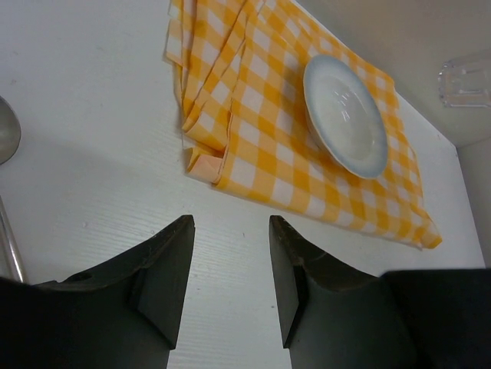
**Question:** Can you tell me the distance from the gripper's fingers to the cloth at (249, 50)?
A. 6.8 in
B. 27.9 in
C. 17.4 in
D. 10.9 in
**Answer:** D

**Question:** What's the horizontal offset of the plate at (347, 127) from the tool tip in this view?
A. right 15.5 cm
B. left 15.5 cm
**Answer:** A

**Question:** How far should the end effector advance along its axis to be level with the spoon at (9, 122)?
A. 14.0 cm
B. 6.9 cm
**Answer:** B

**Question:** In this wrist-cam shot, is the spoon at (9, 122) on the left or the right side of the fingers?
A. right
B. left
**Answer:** B

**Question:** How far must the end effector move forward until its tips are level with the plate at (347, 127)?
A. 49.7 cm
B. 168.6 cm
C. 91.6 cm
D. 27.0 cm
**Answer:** D

